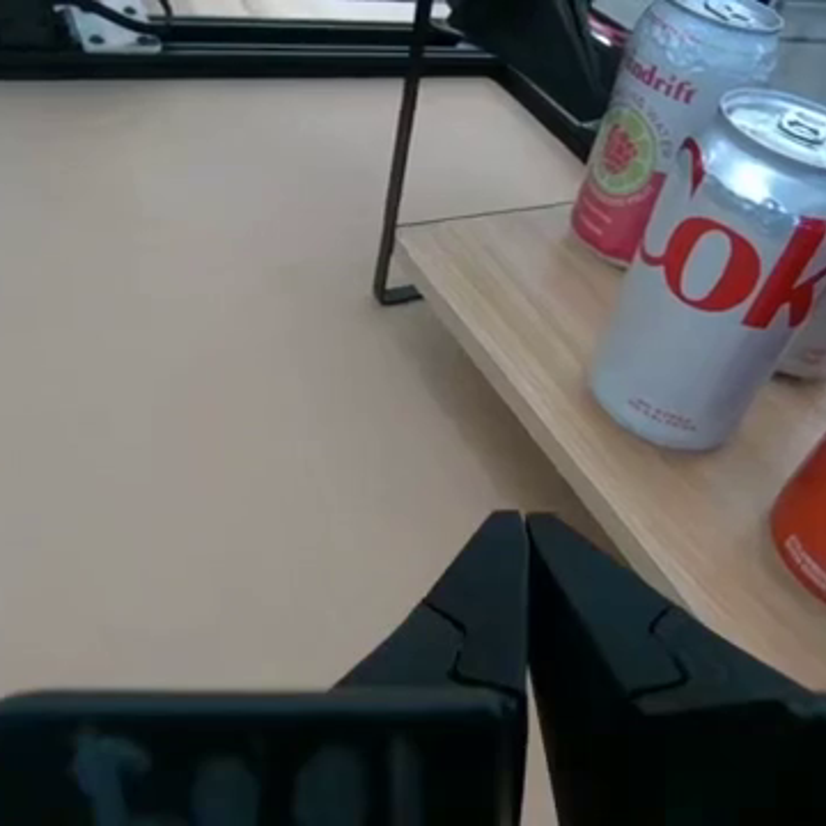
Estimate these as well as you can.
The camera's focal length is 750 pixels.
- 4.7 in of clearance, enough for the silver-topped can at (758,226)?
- yes
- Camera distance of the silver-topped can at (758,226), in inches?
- ~8.9 in
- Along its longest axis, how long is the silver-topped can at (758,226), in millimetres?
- ~128 mm
